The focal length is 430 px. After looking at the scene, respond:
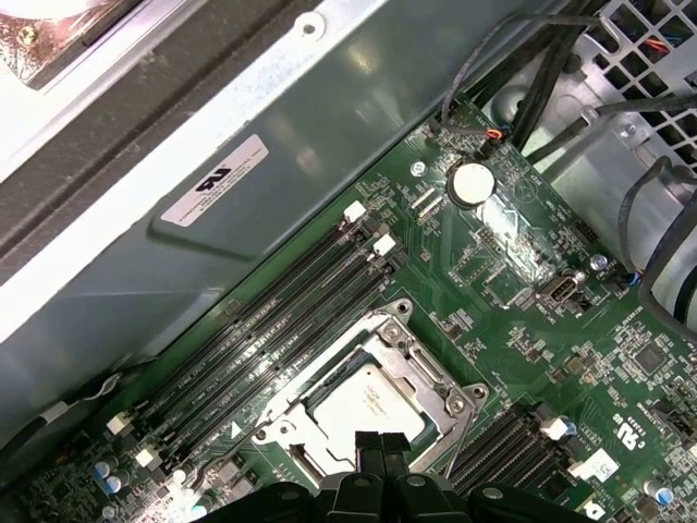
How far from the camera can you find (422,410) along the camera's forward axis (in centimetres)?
20.5

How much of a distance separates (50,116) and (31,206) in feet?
0.755

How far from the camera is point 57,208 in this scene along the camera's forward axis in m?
0.067

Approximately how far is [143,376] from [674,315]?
0.271 metres

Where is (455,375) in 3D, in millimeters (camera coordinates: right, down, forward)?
(53, 53, 212)

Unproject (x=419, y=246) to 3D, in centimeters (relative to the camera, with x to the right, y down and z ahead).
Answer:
(3.5, -1.0, 21.5)

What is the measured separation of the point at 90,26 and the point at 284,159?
19.7 centimetres

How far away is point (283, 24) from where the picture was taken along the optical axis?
0.068 meters

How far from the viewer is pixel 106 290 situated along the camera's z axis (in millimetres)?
113

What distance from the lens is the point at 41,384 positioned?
0.141m

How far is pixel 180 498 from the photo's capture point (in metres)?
0.212

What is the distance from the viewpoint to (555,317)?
212 mm

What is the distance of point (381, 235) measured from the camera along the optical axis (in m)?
0.203

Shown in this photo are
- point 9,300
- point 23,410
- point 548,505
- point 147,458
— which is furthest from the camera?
point 147,458

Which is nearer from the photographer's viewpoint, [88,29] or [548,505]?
[548,505]

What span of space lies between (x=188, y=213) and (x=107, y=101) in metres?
0.044

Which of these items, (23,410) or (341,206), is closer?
(23,410)

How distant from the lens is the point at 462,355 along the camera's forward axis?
8.36 inches

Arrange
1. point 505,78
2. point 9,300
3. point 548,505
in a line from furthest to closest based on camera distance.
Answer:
point 505,78 > point 548,505 > point 9,300

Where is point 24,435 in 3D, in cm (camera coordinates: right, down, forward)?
(-12.3, 6.4, 16.2)

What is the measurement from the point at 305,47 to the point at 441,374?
17.0cm

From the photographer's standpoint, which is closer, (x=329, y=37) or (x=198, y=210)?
(x=329, y=37)

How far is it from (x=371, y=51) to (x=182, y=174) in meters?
0.066
